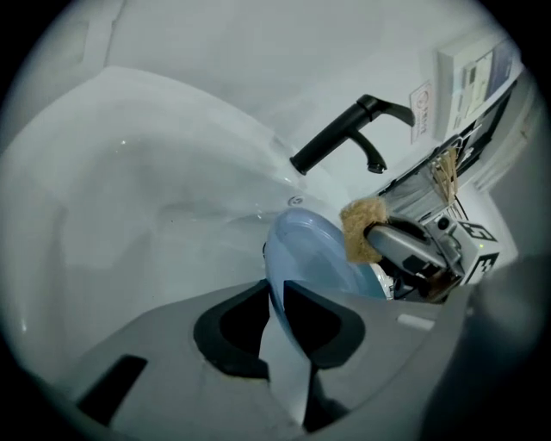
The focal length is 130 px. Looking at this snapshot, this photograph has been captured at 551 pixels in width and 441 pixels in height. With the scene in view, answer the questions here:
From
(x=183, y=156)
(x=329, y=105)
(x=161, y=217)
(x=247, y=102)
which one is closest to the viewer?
(x=183, y=156)

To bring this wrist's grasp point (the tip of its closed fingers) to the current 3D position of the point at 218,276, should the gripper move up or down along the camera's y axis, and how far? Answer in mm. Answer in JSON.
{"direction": "down", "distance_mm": 29}

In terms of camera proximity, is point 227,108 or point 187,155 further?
point 227,108

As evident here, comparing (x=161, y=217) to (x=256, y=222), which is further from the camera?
(x=256, y=222)

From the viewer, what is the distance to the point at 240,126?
161mm

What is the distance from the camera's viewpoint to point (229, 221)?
20.1 centimetres

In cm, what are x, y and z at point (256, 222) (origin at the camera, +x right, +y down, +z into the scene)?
(-3.4, 0.8, 23.6)

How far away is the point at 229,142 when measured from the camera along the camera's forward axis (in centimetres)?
13.5

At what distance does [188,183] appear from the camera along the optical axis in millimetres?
129

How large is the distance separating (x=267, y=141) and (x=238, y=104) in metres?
0.096

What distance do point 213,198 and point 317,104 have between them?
0.905ft

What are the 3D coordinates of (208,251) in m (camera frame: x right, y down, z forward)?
(-0.093, 0.048, 0.168)

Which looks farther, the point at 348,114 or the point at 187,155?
the point at 348,114

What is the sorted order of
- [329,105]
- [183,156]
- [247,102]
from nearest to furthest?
[183,156]
[247,102]
[329,105]

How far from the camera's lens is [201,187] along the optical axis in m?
0.141

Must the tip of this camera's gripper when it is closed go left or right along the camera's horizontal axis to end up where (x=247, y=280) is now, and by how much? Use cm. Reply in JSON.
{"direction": "left", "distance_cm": 5.2}

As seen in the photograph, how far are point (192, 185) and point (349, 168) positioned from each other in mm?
474

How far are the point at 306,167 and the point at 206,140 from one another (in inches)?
6.76

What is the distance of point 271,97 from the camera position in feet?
0.619

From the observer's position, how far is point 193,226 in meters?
0.162

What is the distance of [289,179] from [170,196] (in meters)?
0.167

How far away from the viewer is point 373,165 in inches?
5.83

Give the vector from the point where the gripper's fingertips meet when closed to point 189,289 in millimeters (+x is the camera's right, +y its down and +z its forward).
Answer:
(-115, 37, 24)

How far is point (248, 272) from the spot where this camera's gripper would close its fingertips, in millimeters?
107

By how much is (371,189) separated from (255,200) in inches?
25.21

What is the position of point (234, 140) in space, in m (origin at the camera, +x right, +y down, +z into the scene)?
(-0.050, -0.095, 0.142)

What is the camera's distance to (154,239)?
123 millimetres
